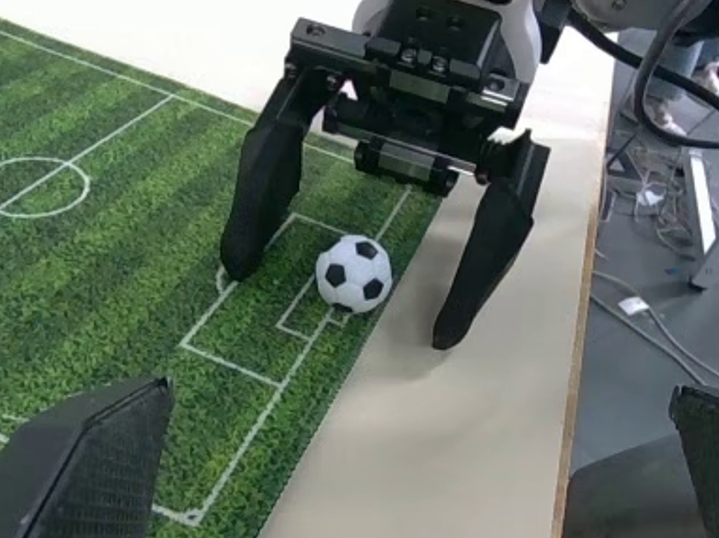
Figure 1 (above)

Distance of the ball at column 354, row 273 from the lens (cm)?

I'd say 21.2 centimeters.

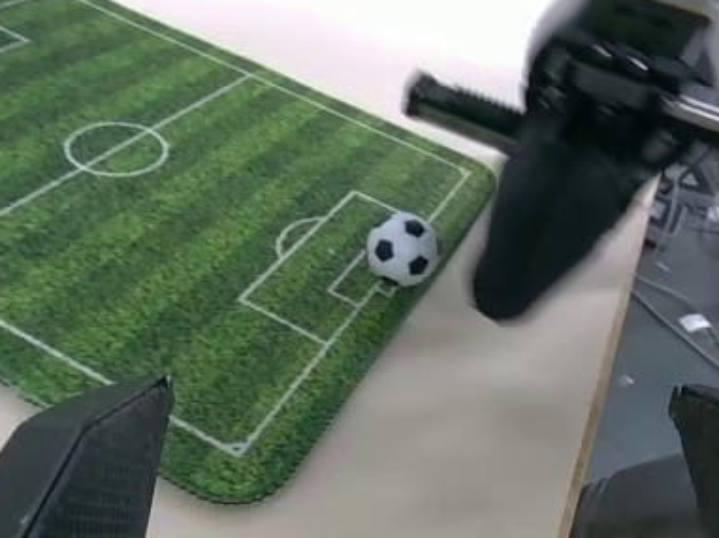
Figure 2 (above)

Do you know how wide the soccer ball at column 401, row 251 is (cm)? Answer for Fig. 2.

Close to 2.2 centimeters.

